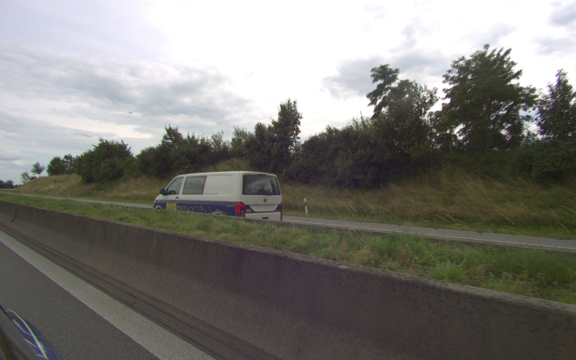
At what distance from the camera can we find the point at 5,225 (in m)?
10.8

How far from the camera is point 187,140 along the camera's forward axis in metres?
39.9

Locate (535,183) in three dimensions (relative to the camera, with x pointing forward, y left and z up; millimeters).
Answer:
(17146, -13252, -187)

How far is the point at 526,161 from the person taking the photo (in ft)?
60.0

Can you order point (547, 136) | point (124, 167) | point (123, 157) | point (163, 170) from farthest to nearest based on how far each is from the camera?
point (123, 157) > point (124, 167) > point (163, 170) > point (547, 136)

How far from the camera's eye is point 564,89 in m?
20.7

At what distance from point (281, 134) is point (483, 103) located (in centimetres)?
1532

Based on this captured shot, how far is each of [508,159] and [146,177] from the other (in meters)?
47.5

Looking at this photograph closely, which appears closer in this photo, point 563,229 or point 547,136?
point 563,229

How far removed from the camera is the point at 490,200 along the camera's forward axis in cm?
1580

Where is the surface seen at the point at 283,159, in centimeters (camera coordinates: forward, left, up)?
(2991, 46, 190)

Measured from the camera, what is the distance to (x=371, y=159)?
2241cm

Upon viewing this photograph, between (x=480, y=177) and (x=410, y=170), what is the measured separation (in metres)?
4.17

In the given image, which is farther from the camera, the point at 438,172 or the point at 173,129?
the point at 173,129

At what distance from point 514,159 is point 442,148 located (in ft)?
18.6

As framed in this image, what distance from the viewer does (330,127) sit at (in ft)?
93.2

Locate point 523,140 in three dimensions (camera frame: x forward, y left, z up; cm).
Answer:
(2170, -1602, 261)

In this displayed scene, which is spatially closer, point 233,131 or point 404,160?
point 404,160

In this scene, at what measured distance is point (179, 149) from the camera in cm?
4000

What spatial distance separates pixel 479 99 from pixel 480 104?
25.2 inches

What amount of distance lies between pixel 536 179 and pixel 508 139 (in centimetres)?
601

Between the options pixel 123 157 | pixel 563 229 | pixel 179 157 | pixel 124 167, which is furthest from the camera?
pixel 123 157

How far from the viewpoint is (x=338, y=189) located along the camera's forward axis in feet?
21.1
